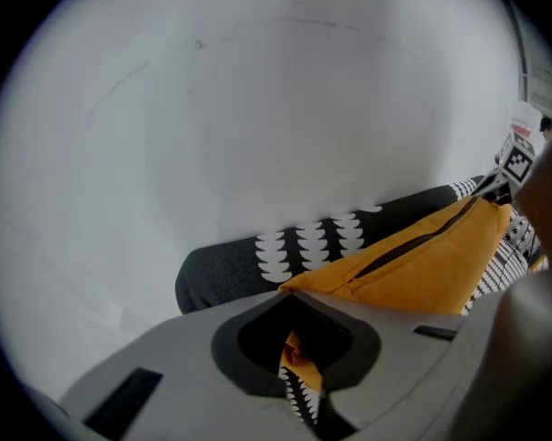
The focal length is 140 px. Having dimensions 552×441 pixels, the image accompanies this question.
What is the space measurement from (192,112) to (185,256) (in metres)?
0.23

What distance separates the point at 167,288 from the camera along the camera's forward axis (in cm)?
25.9

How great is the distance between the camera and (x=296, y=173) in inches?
7.08

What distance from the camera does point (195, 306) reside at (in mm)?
205

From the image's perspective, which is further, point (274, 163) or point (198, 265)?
point (198, 265)

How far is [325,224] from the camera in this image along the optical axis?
22.3cm

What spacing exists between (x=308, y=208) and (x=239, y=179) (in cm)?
11.5

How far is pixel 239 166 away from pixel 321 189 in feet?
0.41

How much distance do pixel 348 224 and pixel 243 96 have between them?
0.770ft

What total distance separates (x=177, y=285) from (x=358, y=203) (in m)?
0.38

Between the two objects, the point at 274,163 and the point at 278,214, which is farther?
the point at 278,214

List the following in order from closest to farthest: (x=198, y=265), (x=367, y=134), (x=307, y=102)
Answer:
(x=307, y=102)
(x=367, y=134)
(x=198, y=265)

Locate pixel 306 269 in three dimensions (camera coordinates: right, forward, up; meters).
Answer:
(0.047, 0.206, -0.077)

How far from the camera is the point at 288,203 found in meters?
0.21

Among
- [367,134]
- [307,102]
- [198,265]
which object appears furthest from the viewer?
[198,265]

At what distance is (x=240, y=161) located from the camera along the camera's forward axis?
15.9 cm

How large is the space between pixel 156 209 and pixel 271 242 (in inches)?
7.17

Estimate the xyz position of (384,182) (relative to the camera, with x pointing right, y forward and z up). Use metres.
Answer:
(0.202, 0.214, 0.073)

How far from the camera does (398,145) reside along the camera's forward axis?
173 mm

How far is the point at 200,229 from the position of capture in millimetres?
201

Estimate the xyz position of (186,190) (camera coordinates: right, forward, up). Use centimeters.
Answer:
(-12.0, 16.5, 4.0)

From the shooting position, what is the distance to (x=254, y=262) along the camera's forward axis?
0.679ft
